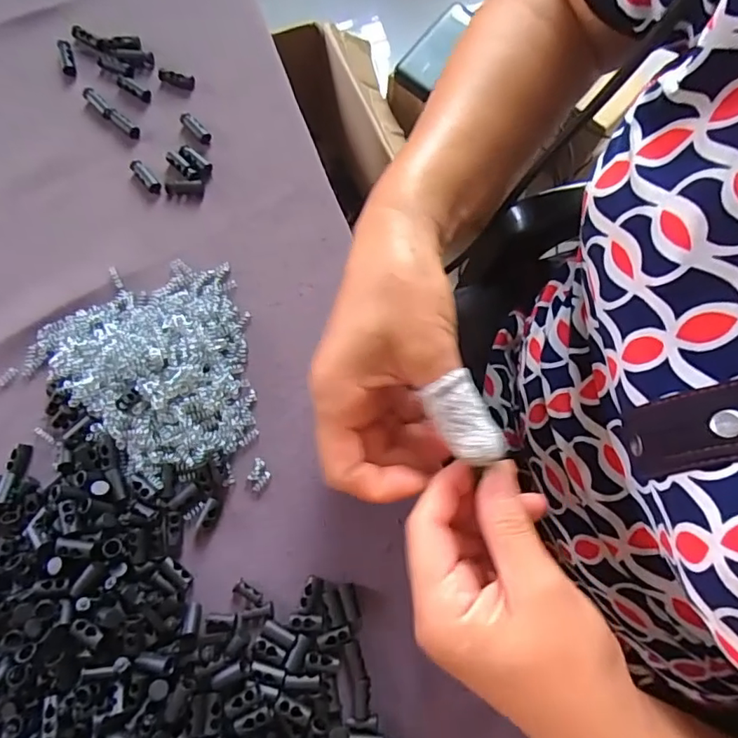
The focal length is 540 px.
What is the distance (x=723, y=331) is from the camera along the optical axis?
202 millimetres

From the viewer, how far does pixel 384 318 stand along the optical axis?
0.241m

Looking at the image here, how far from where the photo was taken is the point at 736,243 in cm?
19.6

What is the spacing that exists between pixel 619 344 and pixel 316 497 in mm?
178

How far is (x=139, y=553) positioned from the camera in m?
0.290

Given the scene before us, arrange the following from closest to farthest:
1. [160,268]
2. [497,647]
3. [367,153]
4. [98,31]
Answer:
[497,647], [160,268], [98,31], [367,153]

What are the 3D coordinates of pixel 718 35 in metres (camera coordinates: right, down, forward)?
(0.122, -0.116, 0.189)

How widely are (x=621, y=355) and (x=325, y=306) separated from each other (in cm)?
17.5

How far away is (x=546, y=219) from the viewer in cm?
43.6

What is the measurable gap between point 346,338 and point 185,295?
0.143 metres

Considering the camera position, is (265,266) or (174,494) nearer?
(174,494)

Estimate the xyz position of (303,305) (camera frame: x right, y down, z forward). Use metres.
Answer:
(-0.041, -0.040, 0.341)

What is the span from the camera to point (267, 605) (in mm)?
293

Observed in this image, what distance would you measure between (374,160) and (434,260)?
2.583 feet

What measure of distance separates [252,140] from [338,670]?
1.091 feet

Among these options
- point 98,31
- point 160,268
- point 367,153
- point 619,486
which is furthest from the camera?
point 367,153

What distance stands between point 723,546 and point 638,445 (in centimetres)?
5.0

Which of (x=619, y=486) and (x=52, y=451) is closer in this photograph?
(x=619, y=486)

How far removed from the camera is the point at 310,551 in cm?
30.1

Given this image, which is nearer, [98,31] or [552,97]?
[552,97]

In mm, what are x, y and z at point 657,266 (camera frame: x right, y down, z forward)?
(114, -41, 215)

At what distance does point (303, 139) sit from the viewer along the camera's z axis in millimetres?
368

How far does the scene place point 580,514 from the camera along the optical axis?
0.300 metres
